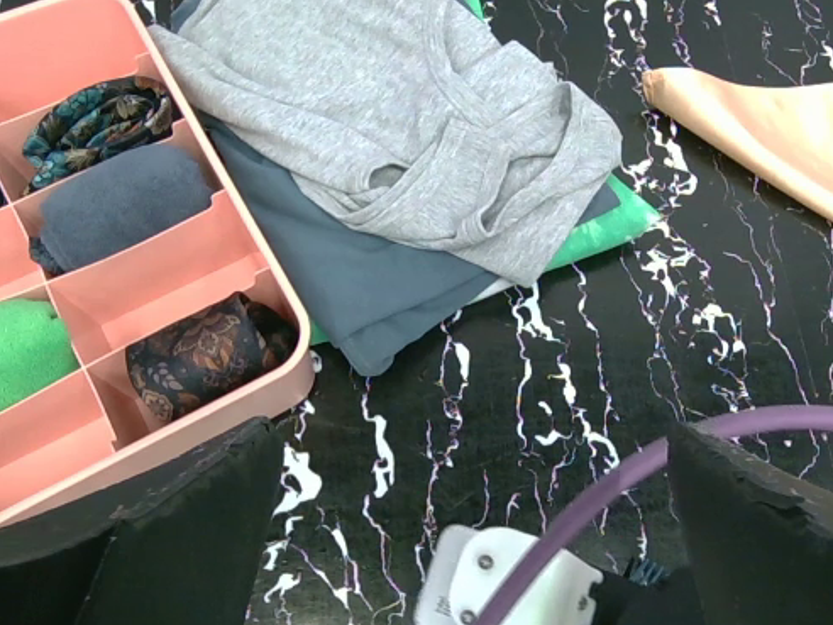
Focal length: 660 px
the green cloth at (4, 349) side relative to gripper (left/right) = Left
the pink tray at (80, 437) distance from fingertips = 357 millimeters
fingertip-to-grey cloth at (336, 53) distance = 398 millimeters
fingertip plane to the green cloth at (4, 349) = 139 millimeters
